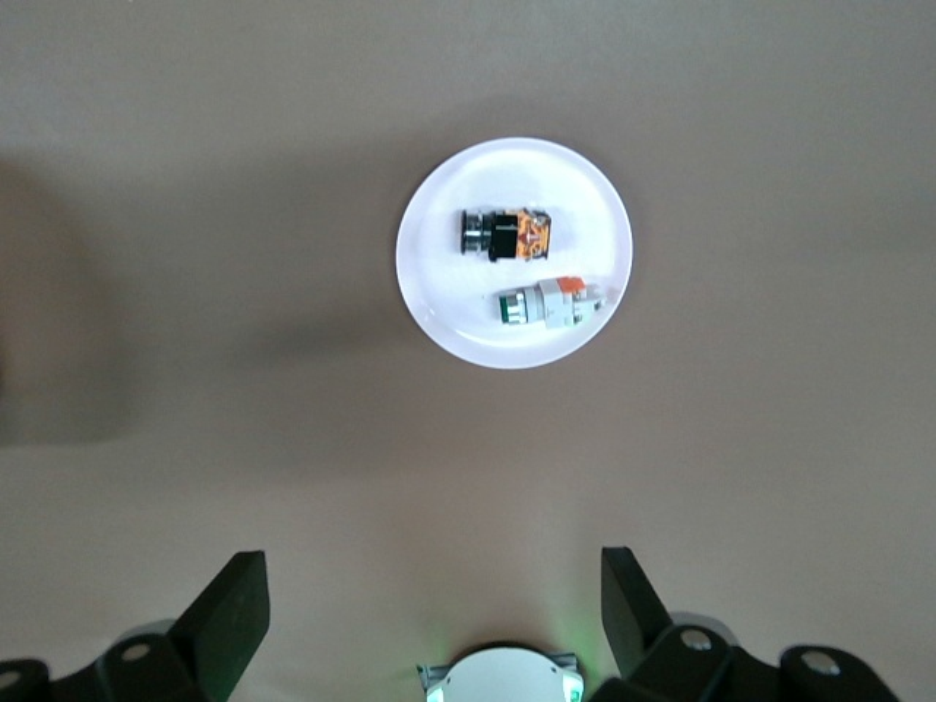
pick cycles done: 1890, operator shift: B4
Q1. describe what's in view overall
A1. A round white plate sits on a plain grey-brown surface with two small electrical-looking parts on it, one black and orange, the other mostly light grey with an orange patch. Two black gripper fingers and a whitish rounded piece with greenish lights show along the bottom edge. There's a blurry brownish shadow on the left.

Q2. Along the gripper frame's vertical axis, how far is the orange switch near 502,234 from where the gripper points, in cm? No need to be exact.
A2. Shift 12 cm up to line up.

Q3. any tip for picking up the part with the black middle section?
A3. Close the jaws gently across its black body and lift it straight up so it doesn't knock the other part.

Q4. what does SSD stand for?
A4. Solid-state drive

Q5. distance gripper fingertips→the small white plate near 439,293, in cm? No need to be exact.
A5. roughly 32 cm

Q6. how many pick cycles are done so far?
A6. 1890 pick cycles are done so far.

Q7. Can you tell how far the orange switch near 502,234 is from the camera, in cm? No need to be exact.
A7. Somewhere near 43 cm.

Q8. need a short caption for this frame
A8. Two small components on a round dish

